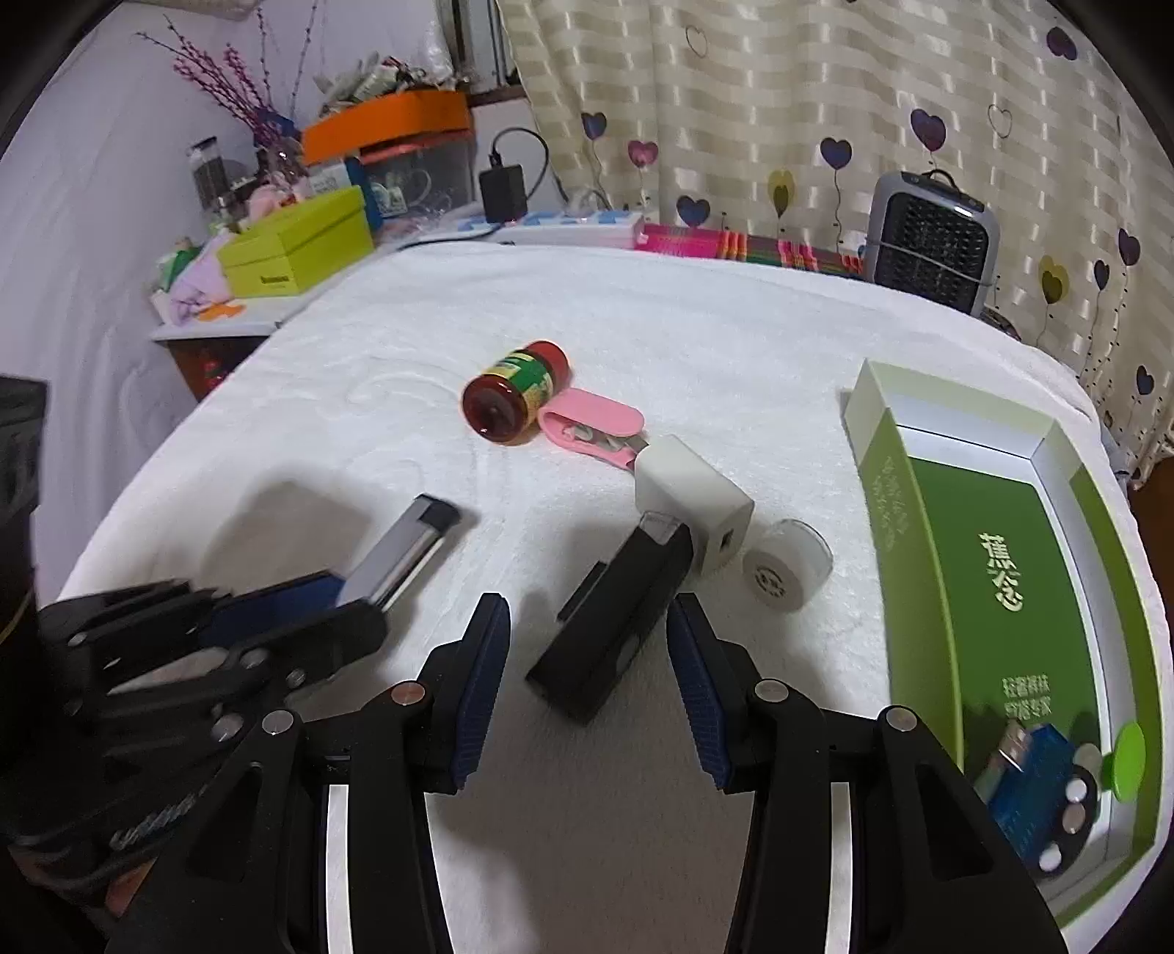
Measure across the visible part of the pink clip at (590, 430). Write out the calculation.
Physical size ≈ 2.6 cm
Opposite edges: (582, 454), (603, 396)
Apparent size = √((603 − 582)² + (454 − 396)²) = 62 px
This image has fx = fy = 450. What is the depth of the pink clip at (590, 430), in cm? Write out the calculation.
Depth = focal length × physical size ÷ apparent size = 450 × 2.6 ÷ 62 = 18.9 cm
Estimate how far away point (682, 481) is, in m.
0.142
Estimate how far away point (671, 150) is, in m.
0.474
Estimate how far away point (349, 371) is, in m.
0.258
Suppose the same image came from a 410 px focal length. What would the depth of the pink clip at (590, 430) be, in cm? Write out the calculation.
Depth = focal length × physical size ÷ apparent size = 410 × 2.6 ÷ 62 = 17.2 cm
